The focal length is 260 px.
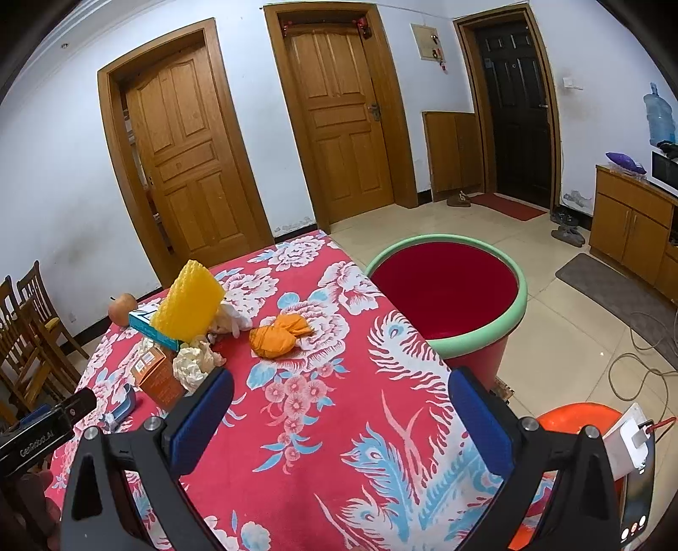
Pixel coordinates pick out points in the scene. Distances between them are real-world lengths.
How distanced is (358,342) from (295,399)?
0.08 metres

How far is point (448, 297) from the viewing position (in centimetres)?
46.4

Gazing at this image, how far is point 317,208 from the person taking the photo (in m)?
1.95

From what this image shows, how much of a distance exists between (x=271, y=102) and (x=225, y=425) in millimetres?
1938

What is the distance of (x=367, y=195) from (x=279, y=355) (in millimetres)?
2271

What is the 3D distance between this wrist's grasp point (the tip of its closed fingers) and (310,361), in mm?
122

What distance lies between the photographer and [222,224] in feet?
6.33

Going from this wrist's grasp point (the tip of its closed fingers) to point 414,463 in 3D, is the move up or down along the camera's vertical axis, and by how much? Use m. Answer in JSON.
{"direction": "down", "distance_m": 0.077}

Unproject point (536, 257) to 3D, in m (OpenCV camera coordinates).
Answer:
(1.163, -0.217, 1.211)

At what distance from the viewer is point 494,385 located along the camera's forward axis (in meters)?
0.43

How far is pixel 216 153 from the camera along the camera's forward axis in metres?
1.62

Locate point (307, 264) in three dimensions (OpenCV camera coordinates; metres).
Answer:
(-0.053, -0.049, 0.425)

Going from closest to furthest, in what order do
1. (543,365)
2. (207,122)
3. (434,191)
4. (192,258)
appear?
(543,365) → (207,122) → (192,258) → (434,191)

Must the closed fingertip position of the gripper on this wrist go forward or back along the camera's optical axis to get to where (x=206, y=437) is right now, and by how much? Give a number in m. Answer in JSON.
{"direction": "back", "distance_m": 0.052}

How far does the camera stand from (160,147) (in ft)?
4.79

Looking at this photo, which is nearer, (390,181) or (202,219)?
(202,219)

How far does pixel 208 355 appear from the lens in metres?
0.22

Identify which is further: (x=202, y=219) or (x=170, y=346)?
(x=202, y=219)

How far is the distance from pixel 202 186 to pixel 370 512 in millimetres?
2193

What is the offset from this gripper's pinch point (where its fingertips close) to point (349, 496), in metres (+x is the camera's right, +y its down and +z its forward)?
(0.005, 0.095, 0.004)

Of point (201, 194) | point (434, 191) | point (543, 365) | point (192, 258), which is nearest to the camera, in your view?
point (543, 365)

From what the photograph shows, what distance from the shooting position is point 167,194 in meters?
1.68

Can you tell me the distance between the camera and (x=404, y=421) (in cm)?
17.2

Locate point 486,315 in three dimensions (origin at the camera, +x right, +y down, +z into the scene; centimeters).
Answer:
(26.5, 3.9, 41.7)

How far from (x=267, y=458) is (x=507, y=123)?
295.8cm

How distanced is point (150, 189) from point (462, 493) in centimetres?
243.9
